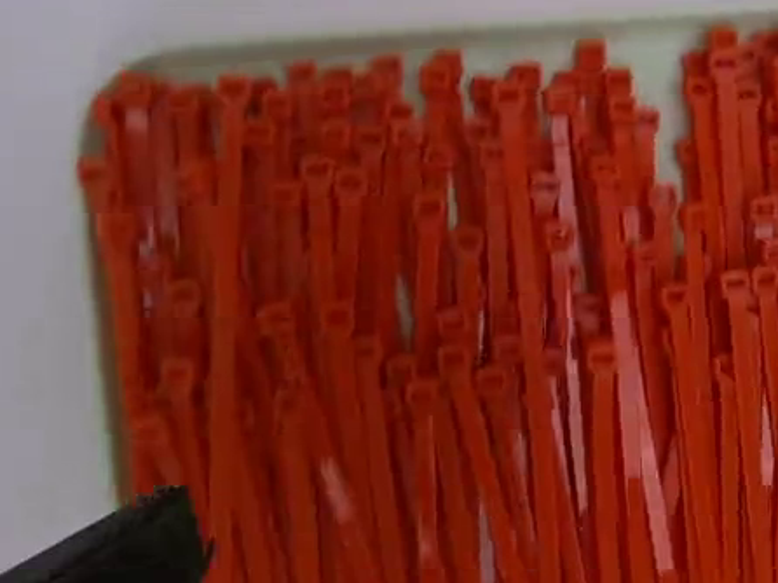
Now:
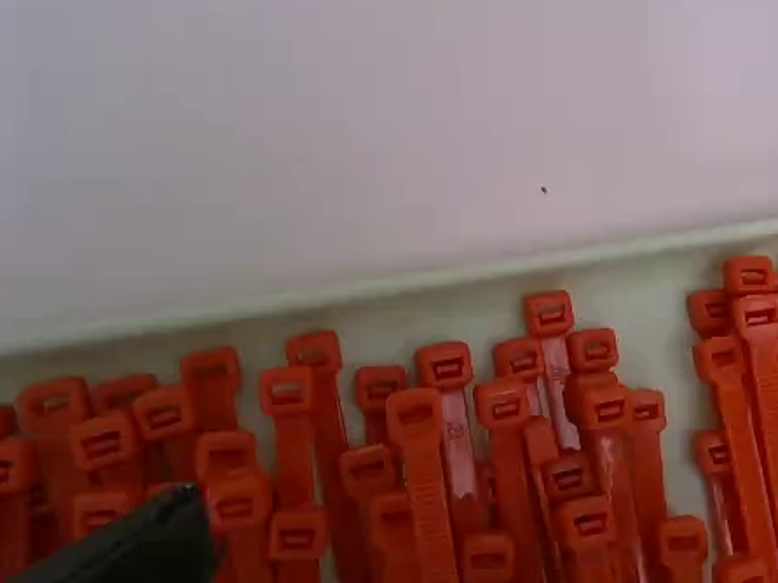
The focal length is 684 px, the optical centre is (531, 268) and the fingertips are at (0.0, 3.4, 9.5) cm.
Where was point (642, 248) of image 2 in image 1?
[653, 16]
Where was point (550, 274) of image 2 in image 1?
[594, 28]
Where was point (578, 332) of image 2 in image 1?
[608, 68]
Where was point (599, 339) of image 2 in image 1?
[621, 72]
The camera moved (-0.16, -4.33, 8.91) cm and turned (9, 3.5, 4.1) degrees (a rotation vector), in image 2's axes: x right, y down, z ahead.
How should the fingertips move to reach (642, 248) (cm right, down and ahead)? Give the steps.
Match in image 1: (653, 16)
Lens distortion: small
Without the rotation = (653, 16) rotated by (-9, -3.5, -4.1) degrees = (592, 128)
Disparity in y = 128 - 248 = -120 px
Pixels from centre = 128 - 268 = -140 px
Depth = (focal length * move down - pixels from centre * move ahead) / disparity = (684 * (-4.33) - (-140) * 8.91) / (-120) = (-2961.72 - (-1247.4)) / (-120) = -1714.32 / (-120) = 14.3 cm
Right of the camera = (x - centre x) * depth / focal length = (642 - 531) * 14.3 / 684 = 2.3 cm
Down from the camera = (y - centre y) * depth / focal length = (248 - 268) * 14.3 / 684 = -0.4 cm
Offset = (right, down, depth) - fingertips = (2.3, -0.4, 14.3) - (0.0, 3.4, 9.5) = (2.3, -3.8, 4.8) cm
Would the fingertips close on that exact spot? no
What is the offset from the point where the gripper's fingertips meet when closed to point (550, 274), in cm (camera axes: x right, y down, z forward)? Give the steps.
Match in image 1: (594, 28)
Lens distortion: small
Without the rotation = (594, 28) rotated by (-9, -3.5, -4.1) degrees = (537, 142)
Disparity in y = 142 - 274 = -132 px
Pixels from centre = 142 - 268 = -126 px
Depth = (focal length * move down - pixels from centre * move ahead) / disparity = (684 * (-4.33) - (-126) * 8.91) / (-132) = (-2961.72 - (-1122.66)) / (-132) = -1839.06 / (-132) = 13.9 cm
Right of the camera = (x - centre x) * depth / focal length = (550 - 531) * 13.9 / 684 = 0.4 cm
Down from the camera = (y - centre y) * depth / focal length = (274 - 268) * 13.9 / 684 = 0.1 cm
Offset = (right, down, depth) - fingertips = (0.4, 0.1, 13.9) - (0.0, 3.4, 9.5) = (0.4, -3.3, 4.4) cm
Would the fingertips close on that exact spot? no
